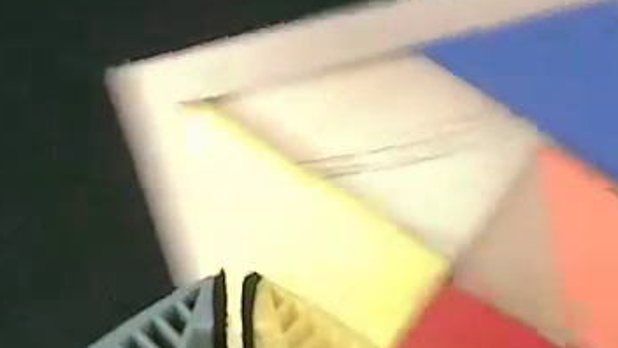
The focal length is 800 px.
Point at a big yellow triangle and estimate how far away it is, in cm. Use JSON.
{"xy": [287, 227], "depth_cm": 17.8}
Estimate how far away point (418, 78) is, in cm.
17.6
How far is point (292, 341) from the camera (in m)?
0.115
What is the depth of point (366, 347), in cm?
11.4
